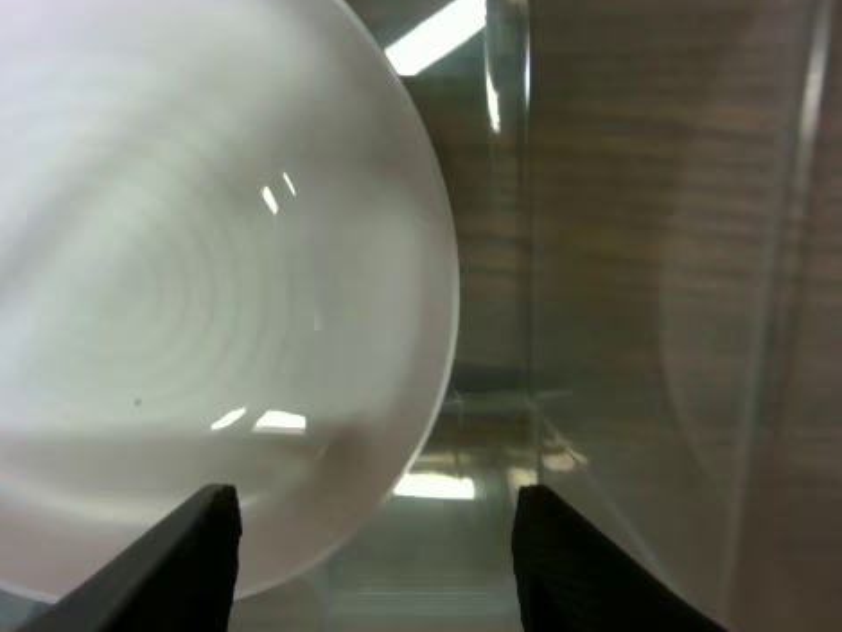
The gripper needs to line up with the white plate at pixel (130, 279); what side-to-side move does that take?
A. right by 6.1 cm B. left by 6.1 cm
B.

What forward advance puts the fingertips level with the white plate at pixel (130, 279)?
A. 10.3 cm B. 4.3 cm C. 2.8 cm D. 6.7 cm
D.

